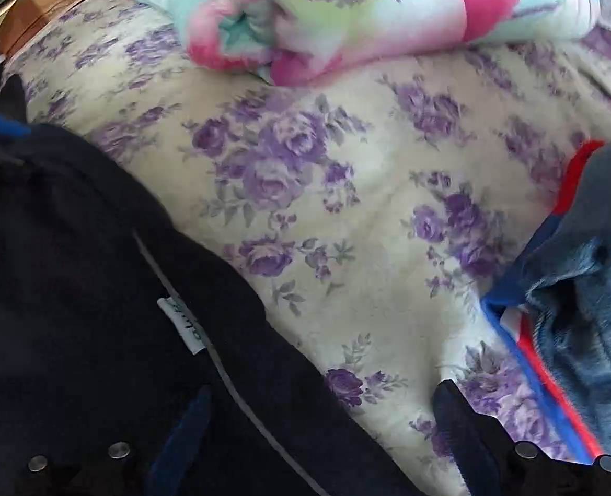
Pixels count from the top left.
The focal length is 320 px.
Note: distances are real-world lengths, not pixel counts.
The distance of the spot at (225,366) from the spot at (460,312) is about 0.089 m.
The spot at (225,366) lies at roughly 0.097 m from the camera.
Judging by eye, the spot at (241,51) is 0.142 m from the camera.
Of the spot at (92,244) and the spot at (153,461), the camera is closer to the spot at (153,461).
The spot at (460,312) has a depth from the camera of 0.113 m.
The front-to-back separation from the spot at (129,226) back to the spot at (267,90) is 0.030 m.
